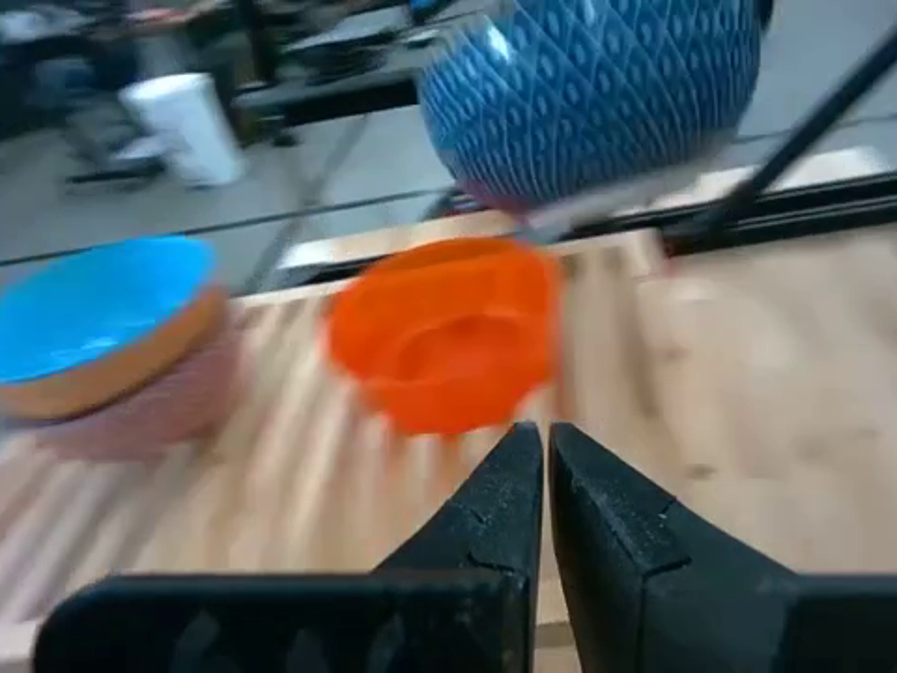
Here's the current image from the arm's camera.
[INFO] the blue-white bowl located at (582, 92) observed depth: 16.1 cm
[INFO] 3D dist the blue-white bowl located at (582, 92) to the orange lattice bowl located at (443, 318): 20.0 cm
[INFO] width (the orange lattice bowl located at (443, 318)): 11.2 cm
